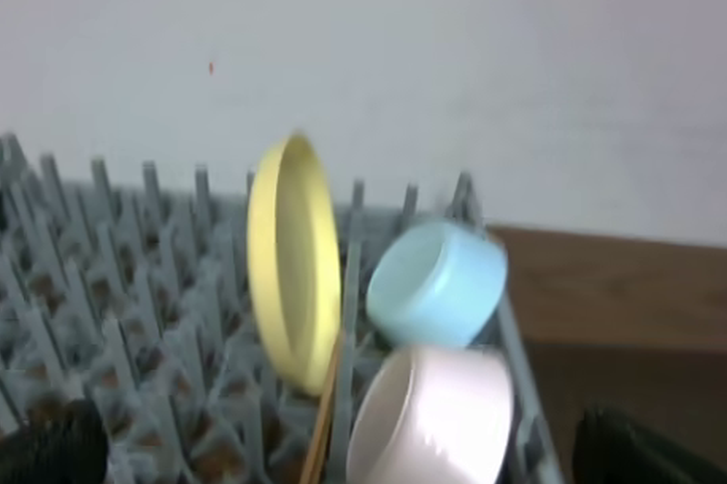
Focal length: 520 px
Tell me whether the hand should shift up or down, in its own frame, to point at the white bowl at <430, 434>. For pointing at the white bowl at <430, 434>, the required vertical shift in the end effector's frame is down.
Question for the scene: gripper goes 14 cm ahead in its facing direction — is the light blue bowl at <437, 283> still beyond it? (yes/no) Yes
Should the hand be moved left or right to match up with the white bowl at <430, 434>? The side of the gripper that the white bowl at <430, 434> is on is the right.
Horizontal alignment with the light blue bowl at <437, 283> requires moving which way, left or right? The lateral correction needed for the light blue bowl at <437, 283> is to the right.
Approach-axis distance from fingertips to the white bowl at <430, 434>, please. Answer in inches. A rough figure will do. The forward distance from the fingertips along the gripper's pointing direction to the white bowl at <430, 434> is 5 in.
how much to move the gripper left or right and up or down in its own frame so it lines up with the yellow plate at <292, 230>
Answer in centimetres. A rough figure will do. The in-plane displacement from the gripper axis to the yellow plate at <292, 230> amounts to 3 cm to the left and 10 cm down.
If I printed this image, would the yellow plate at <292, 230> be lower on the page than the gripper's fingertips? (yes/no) No.
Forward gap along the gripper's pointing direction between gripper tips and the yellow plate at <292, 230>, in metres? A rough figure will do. Depth-wise, along the approach, the yellow plate at <292, 230> lies in front of the fingers by 0.31 m.
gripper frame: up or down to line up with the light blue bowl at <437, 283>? In the end effector's frame, the vertical direction toward the light blue bowl at <437, 283> is down.
